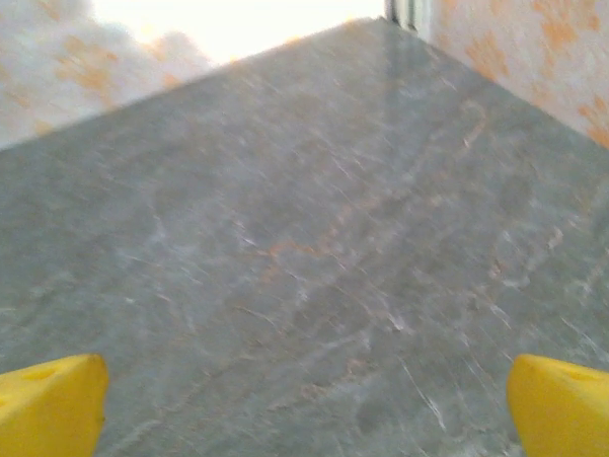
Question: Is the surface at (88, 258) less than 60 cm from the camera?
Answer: yes

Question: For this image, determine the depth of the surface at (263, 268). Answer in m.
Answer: It's 0.225 m away.

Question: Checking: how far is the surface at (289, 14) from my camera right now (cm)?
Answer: Close to 43.0 cm.

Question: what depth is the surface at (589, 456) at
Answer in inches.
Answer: 2.7 in or so.

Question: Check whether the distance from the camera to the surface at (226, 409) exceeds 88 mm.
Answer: yes

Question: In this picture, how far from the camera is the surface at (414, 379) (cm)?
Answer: It's about 16.8 cm away.

